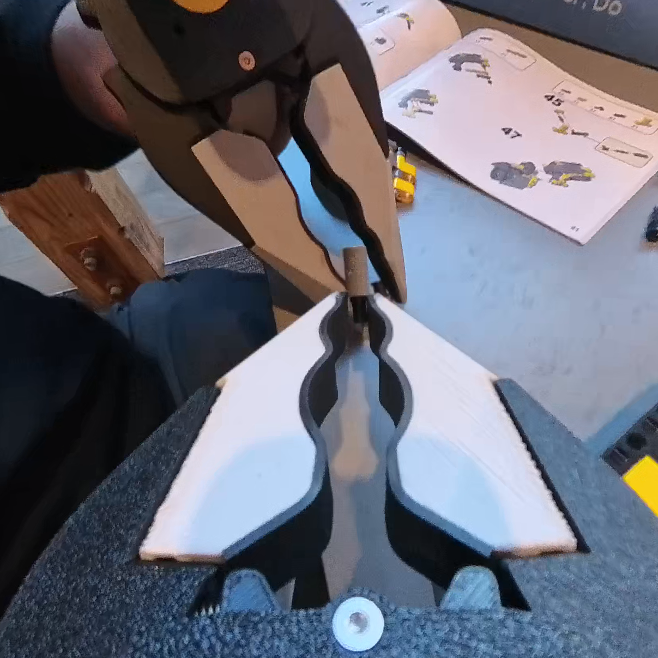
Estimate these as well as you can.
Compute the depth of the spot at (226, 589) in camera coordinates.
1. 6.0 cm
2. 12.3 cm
1
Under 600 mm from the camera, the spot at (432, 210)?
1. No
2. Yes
2
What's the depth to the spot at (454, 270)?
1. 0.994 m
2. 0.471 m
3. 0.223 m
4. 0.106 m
3
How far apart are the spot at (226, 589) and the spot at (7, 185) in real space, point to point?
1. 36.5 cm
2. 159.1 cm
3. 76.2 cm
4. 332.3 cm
1
